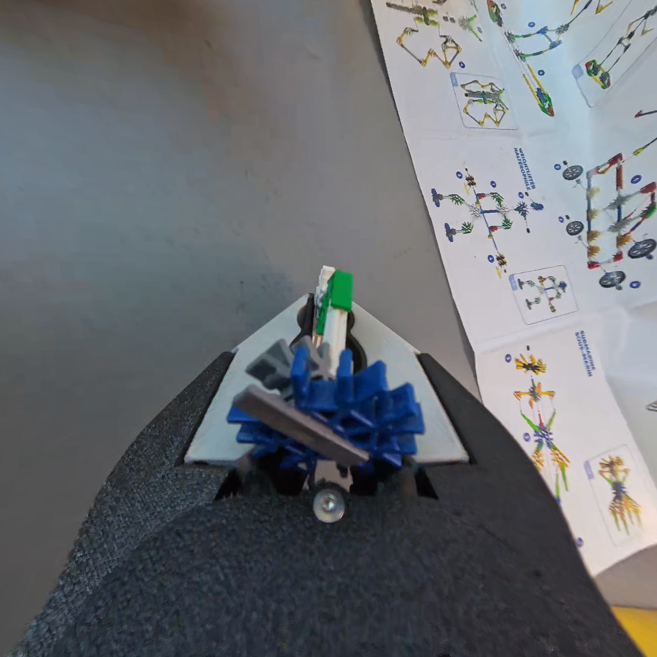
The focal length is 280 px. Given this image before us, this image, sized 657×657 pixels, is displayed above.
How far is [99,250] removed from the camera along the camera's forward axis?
0.479ft

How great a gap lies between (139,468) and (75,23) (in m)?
0.26

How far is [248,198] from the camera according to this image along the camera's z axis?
0.18 m

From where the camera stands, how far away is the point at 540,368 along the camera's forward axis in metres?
0.23

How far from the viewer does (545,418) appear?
22.3cm

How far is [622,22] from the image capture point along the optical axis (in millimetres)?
239

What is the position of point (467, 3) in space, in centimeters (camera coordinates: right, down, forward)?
(14.0, -32.7, 27.7)

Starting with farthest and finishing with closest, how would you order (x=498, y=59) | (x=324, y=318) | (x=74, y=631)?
(x=498, y=59), (x=324, y=318), (x=74, y=631)

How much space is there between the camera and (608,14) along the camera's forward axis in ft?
0.82

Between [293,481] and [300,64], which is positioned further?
[300,64]

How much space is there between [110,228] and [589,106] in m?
0.42

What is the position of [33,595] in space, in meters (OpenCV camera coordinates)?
(-0.124, 0.112, 0.116)

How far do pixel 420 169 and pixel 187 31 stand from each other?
0.615 ft

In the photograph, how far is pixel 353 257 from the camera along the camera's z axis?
0.19 metres

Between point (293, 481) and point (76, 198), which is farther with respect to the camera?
point (76, 198)

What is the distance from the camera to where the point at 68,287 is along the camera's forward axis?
13.9 cm

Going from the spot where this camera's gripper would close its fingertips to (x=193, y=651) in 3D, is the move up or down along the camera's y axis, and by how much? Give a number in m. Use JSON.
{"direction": "down", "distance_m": 0.058}

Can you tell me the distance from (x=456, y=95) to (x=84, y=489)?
15.34 inches

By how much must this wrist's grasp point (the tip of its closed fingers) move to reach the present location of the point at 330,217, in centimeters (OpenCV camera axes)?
(0.2, -6.4, 4.0)

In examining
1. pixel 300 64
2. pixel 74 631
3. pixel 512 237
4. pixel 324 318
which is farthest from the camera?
pixel 512 237

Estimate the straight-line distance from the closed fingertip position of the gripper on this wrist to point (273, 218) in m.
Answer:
0.07

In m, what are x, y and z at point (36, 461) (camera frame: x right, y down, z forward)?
(-0.131, 0.059, 0.123)

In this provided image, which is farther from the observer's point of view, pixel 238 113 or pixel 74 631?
pixel 238 113

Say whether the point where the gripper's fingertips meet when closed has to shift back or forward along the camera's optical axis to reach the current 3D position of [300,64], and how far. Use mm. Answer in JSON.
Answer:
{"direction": "forward", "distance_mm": 54}

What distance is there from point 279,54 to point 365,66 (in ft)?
0.24

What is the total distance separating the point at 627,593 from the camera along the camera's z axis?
22.0 centimetres

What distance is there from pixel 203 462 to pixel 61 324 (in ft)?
0.42
